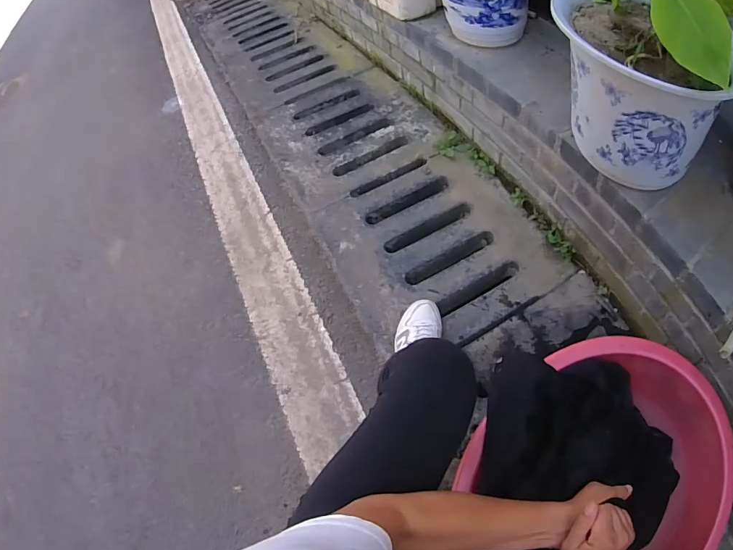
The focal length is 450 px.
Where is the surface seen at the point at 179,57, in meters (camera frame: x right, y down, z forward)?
(-0.823, -0.988, 1.716)

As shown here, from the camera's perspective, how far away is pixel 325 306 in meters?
0.990

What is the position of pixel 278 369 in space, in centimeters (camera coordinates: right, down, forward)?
(-18.1, 20.3, 92.2)

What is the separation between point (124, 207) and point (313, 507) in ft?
3.890

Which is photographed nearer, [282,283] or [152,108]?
[282,283]

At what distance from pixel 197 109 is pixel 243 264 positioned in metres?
0.770

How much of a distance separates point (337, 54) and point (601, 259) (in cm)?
118.1

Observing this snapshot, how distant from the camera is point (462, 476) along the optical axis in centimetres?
64.2

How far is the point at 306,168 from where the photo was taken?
47.64 inches

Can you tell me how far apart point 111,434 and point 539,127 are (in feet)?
3.841

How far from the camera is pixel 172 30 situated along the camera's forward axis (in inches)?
75.61

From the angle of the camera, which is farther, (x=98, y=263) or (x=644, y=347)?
(x=98, y=263)

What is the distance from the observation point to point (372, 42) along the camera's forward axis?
4.450ft

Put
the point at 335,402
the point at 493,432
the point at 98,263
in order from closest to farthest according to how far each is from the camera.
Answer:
1. the point at 493,432
2. the point at 335,402
3. the point at 98,263

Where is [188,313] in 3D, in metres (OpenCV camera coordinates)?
(-0.428, 0.101, 1.015)

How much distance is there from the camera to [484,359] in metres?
0.869

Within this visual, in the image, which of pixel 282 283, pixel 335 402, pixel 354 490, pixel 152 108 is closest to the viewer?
pixel 354 490

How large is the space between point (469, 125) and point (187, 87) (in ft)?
3.750

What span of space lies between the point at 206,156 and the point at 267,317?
643 millimetres

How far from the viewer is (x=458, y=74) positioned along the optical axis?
100.8 centimetres

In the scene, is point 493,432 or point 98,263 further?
point 98,263

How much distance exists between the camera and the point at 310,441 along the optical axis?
836 millimetres

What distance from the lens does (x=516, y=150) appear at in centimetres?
97.5
